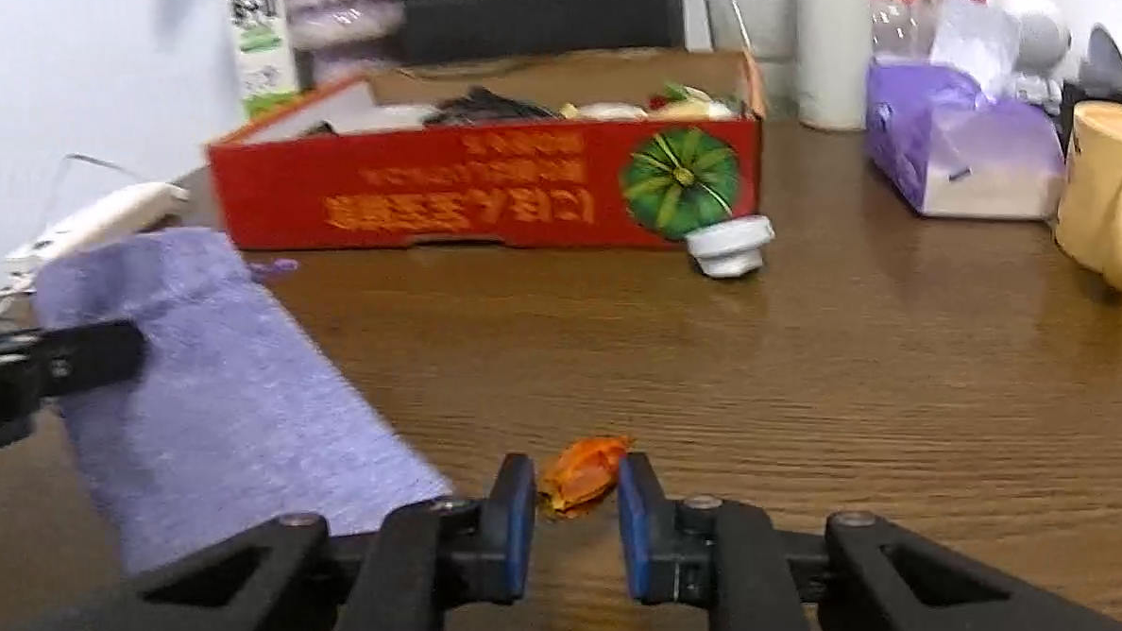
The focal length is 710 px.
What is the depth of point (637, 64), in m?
0.522
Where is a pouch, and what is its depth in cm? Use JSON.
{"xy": [225, 380], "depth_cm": 18.3}
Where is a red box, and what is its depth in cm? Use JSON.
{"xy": [480, 191], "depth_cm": 35.9}
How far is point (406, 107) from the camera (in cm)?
53.9
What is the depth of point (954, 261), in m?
0.321
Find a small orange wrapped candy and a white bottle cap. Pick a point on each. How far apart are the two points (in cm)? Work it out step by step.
Small orange wrapped candy: pixel (581, 471), depth ≈ 15.1 cm
White bottle cap: pixel (727, 245), depth ≈ 30.9 cm
Difference in the image plane ≈ 9.2 cm
Depth difference = 30.9 - 15.1 = 15.8 cm
Straight-line distance = √(difference in the image plane² + depth difference²) = √(9.2² + 15.8²) = 18.3 cm
